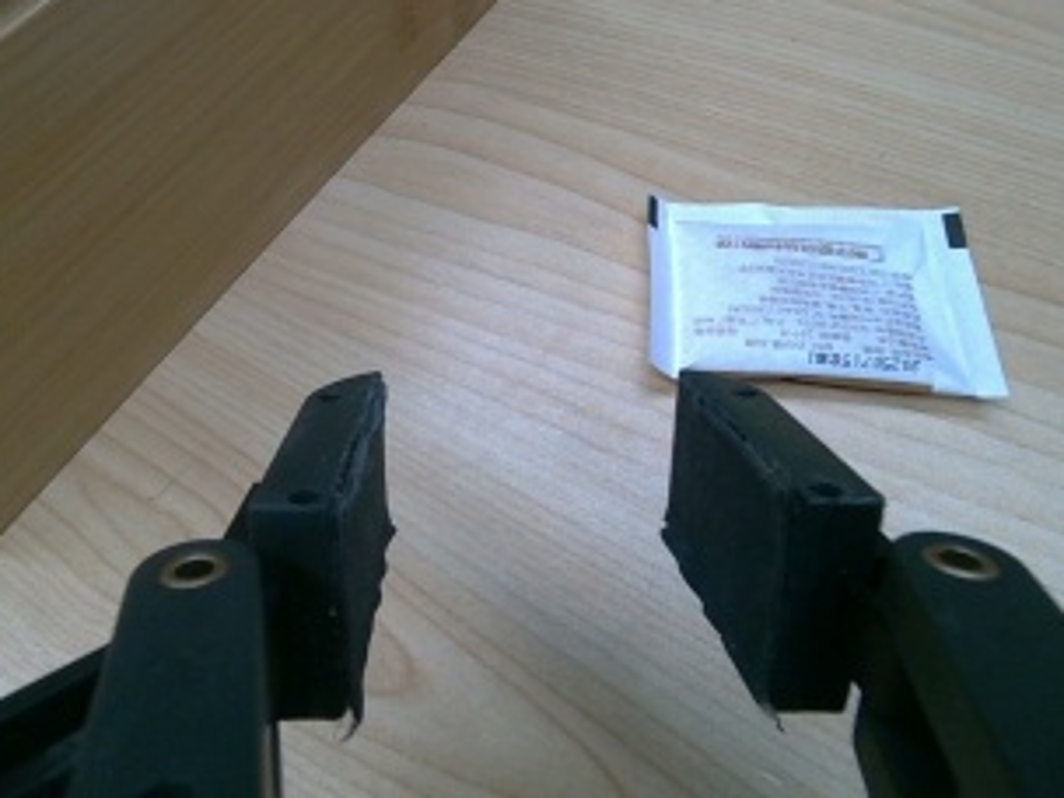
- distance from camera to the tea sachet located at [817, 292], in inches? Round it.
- 6 in.
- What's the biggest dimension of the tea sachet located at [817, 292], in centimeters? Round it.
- 7 cm.
